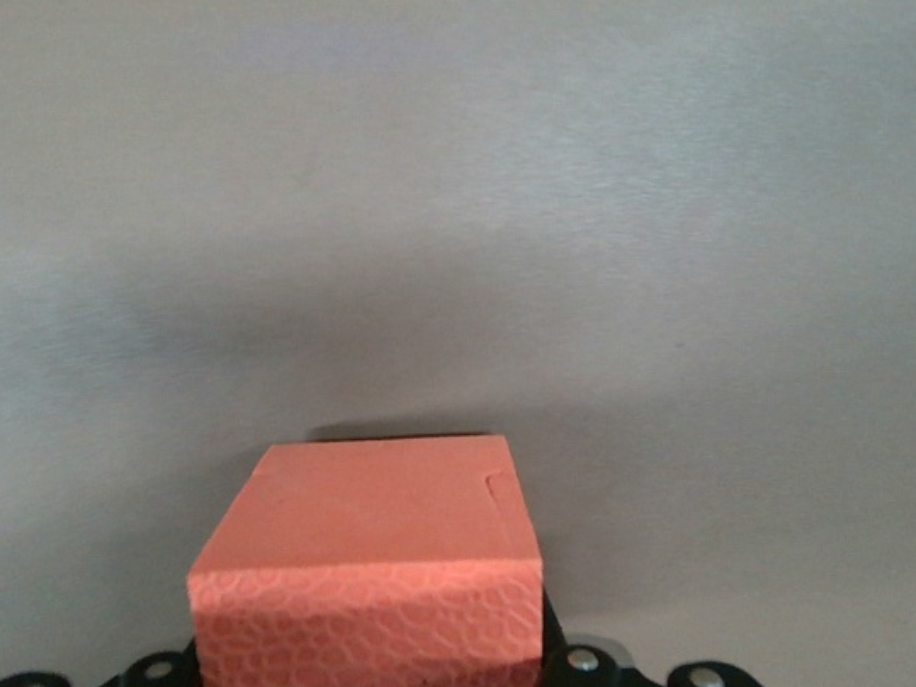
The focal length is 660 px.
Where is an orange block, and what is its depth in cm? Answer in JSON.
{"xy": [366, 582], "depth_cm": 10.7}
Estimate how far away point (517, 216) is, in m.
0.165
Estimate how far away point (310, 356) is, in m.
0.172
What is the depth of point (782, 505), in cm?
17.7
